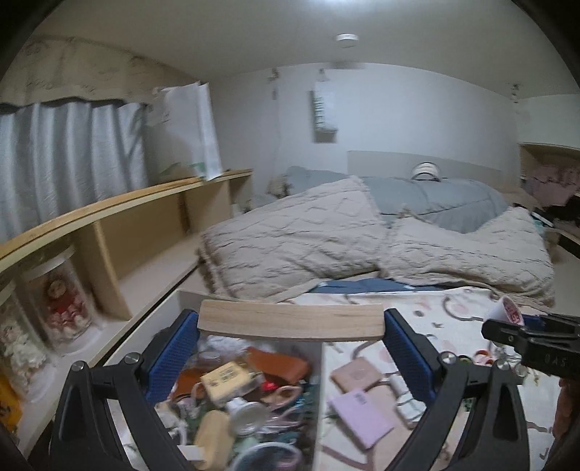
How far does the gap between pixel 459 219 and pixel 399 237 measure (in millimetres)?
397

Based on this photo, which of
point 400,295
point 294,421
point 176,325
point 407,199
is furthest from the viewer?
point 407,199

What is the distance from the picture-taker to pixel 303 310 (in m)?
0.111

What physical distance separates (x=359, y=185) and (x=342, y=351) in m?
0.666

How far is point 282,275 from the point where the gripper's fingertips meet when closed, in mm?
433

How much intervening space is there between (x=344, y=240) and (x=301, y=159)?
70.0 cm

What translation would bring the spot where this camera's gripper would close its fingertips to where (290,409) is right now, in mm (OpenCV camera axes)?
(4, 186, 118)

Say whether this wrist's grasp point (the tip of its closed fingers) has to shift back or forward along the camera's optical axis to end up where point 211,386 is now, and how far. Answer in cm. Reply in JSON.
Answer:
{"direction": "forward", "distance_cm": 10.5}

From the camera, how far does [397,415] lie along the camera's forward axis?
0.780ft

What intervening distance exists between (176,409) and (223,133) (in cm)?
138.0

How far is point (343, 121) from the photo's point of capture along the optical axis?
42.08 inches

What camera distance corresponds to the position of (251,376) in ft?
0.808

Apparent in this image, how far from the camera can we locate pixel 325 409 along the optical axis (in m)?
0.266

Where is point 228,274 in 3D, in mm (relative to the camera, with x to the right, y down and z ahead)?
(-147, 65, 545)

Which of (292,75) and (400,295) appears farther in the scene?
(292,75)

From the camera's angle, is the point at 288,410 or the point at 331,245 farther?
the point at 331,245

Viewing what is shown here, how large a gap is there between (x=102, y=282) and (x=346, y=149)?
1236mm

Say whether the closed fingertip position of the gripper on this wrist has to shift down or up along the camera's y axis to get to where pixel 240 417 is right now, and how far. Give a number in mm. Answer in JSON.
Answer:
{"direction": "down", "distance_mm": 157}

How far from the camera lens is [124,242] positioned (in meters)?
0.655

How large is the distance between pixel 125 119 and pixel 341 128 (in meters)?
1.073

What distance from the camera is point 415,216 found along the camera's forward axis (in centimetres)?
82.7

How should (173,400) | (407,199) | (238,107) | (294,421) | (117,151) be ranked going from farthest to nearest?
(238,107) > (407,199) > (117,151) > (294,421) > (173,400)

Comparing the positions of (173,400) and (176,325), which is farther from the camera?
(173,400)

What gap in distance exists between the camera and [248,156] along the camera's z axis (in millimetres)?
1240

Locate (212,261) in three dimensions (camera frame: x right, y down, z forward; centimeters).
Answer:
(-22.3, 3.6, 63.8)

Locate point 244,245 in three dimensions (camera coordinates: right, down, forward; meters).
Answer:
(-0.119, -0.010, 0.604)

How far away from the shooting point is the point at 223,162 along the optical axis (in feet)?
4.195
